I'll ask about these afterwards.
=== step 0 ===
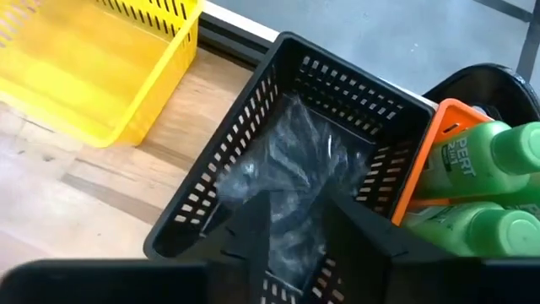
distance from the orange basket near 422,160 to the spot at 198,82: 17 cm
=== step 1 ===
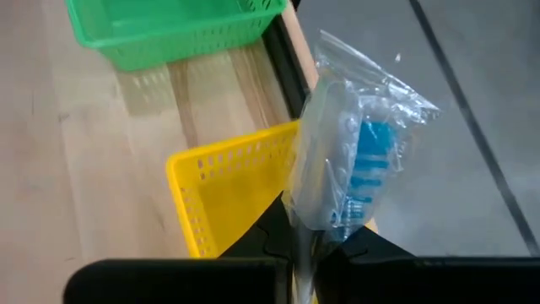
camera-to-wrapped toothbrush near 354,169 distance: 7 cm
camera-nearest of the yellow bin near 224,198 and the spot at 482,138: the yellow bin near 224,198
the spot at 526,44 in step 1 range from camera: 171 cm
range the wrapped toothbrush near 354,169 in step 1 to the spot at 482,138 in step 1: 172 cm
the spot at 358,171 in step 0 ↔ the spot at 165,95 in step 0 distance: 15 cm
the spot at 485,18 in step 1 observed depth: 169 cm
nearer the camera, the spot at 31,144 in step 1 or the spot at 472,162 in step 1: the spot at 31,144 in step 1
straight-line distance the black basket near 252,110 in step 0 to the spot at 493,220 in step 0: 13 cm
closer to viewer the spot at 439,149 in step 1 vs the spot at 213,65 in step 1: the spot at 213,65 in step 1
